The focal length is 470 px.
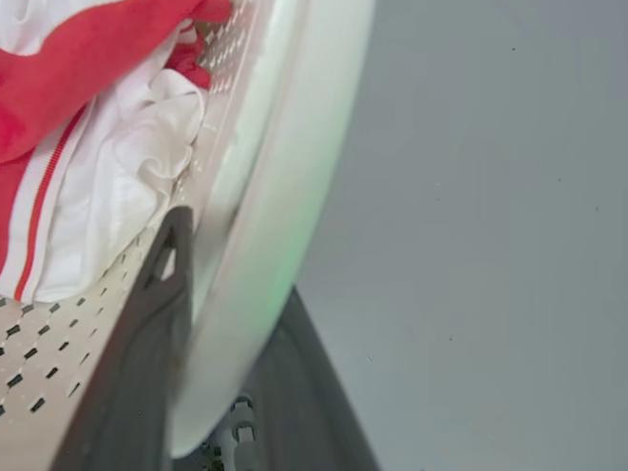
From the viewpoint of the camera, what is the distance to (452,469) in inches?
18.00

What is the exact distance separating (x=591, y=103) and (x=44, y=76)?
1.539ft

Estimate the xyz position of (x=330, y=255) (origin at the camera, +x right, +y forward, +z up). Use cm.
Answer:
(1.2, 43.0, -1.7)

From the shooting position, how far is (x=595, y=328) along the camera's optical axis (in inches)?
19.74

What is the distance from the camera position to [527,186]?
46.9 centimetres

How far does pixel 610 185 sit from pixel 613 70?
4.02 inches

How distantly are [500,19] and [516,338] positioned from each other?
283 millimetres

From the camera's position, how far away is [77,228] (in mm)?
169

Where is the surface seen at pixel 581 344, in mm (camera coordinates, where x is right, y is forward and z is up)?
(239, 500, -98)

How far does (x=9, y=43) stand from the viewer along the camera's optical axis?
140 millimetres

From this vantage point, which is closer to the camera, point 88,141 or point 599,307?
point 88,141

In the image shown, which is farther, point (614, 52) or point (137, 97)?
point (614, 52)

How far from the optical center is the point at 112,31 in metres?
0.140

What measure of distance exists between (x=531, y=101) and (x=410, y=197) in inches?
5.31

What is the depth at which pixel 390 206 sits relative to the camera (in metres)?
0.441

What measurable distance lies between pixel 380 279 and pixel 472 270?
0.282ft

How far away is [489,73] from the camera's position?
1.446ft

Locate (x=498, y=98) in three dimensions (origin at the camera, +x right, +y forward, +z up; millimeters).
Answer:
(158, 447, 121)

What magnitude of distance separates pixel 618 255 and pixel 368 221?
0.769 feet

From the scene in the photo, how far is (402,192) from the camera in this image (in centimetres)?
44.2

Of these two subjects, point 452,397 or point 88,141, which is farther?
point 452,397
